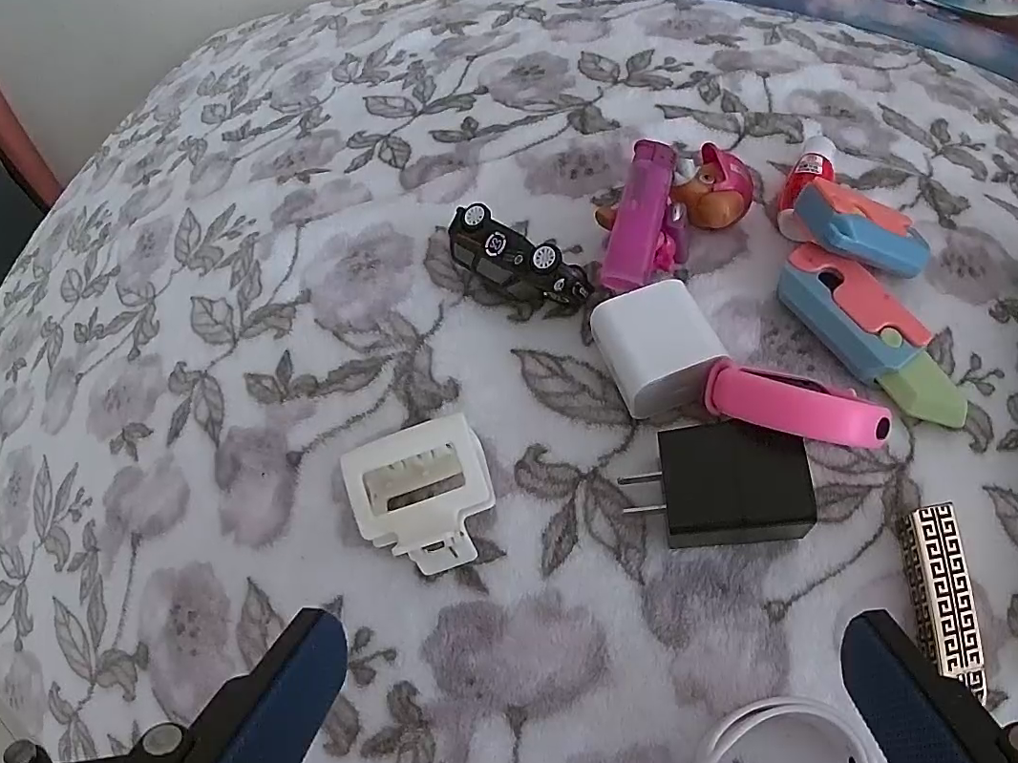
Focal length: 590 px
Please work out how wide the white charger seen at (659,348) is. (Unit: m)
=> 0.04
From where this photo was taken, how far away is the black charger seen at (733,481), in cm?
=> 19
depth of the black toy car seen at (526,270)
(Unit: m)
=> 0.23
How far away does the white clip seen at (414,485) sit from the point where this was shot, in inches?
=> 8
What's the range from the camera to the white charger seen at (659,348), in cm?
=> 21
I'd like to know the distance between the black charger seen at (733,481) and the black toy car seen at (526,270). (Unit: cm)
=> 12
